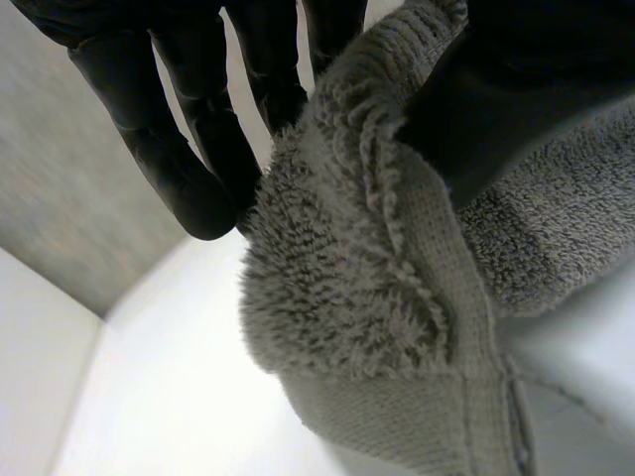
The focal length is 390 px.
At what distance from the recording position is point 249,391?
0.265m

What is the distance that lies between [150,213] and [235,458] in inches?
19.31

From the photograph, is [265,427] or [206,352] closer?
[265,427]

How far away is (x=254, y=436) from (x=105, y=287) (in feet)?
1.695

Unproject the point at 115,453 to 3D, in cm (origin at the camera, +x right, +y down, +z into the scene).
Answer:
(-16.9, 17.7, 32.1)

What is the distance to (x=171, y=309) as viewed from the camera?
452mm

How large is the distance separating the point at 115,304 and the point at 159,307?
216 millimetres

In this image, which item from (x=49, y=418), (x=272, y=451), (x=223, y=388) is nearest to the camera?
(x=272, y=451)

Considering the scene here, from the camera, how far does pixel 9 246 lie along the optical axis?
580 millimetres

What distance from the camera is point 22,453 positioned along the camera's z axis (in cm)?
37.4

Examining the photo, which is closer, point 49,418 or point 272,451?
point 272,451

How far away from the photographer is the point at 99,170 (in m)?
0.589

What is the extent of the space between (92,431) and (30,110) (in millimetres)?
443

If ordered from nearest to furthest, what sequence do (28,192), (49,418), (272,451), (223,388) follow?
(272,451) → (223,388) → (49,418) → (28,192)

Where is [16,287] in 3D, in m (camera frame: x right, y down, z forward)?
(-0.414, 0.063, 0.529)

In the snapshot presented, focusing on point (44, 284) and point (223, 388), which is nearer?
point (223, 388)

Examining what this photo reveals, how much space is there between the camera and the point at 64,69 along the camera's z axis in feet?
1.766

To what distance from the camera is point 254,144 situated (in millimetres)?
653

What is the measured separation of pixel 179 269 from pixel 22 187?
263 mm

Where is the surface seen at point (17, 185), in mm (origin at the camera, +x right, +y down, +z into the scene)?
(-437, -81, 561)

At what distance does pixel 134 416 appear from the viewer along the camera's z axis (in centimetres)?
34.1

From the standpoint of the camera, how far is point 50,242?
1.955ft

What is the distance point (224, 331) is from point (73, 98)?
0.446 m
